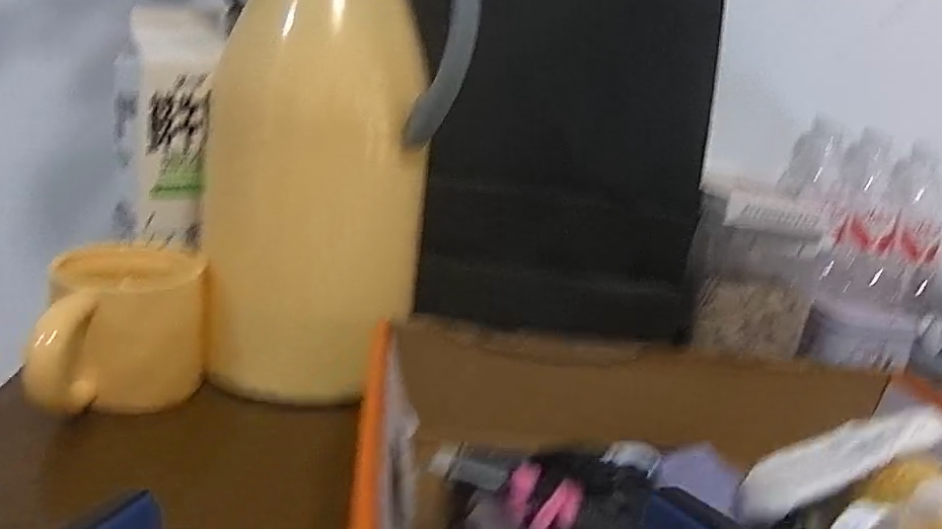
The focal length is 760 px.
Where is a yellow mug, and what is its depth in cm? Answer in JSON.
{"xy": [118, 342], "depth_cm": 39.7}
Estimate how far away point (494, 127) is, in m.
0.556
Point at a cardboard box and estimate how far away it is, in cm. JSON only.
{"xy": [445, 383], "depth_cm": 40.5}
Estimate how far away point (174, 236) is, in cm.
50.6
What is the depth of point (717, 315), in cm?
57.4
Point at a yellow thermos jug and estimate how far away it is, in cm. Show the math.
Location: (327, 114)
Opposite edges: (210, 113), (425, 165)
Span in pixels = sqrt((425 - 210)^2 + (165 - 113)^2) = 221 px
Real span: about 13.0 cm
Depth = focal length * real span / span in pixels = 760 * 13.0 / 221 = 44.7 cm
